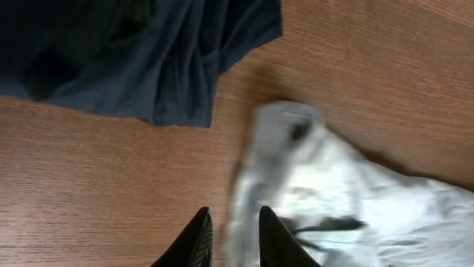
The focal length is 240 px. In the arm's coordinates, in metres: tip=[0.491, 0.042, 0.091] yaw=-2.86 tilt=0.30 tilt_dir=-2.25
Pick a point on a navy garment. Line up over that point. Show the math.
Navy garment: at (147, 80)
Spot straight below the gripper: (205, 142)
Offset right in the image: about -0.036 m
Offset up in the image: about 0.050 m
Image right, in the arm's axes = (cos(yaw), sin(yaw)) = (cos(-2.86), sin(-2.86)) = (-0.961, -0.278)
Image up, in the arm's axes = (-sin(yaw), cos(yaw)) = (0.278, -0.961)
Move = offset right * image right + offset up * image up = -0.036 * (-0.961, -0.278) + 0.050 * (0.278, -0.961) = (0.048, -0.038) m
New position = tip + move = (0.491, 0.042) + (0.048, -0.038) = (0.539, 0.004) m
Distance to move = sqrt(0.048^2 + (-0.038)^2) = 0.061 m
Lined up before the move (within 0.02 m)? 0.061 >= 0.02, so no
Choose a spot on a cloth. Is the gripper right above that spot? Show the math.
Cloth: at (371, 217)
Spot straight below the gripper: (205, 142)
Offset right in the image: about 0.175 m
Offset up in the image: about -0.096 m
Image right, in the arm's axes = (cos(yaw), sin(yaw)) = (cos(-2.86), sin(-2.86)) = (-0.961, -0.278)
Image up, in the arm's axes = (-sin(yaw), cos(yaw)) = (0.278, -0.961)
Move = offset right * image right + offset up * image up = 0.175 * (-0.961, -0.278) + (-0.096) * (0.278, -0.961) = (-0.195, 0.044) m
New position = tip + move = (0.491, 0.042) + (-0.195, 0.044) = (0.296, 0.086) m
Distance to move = sqrt((-0.195)^2 + 0.044^2) = 0.200 m
Lined up (within 0.02 m)? 0.200 >= 0.02, so no
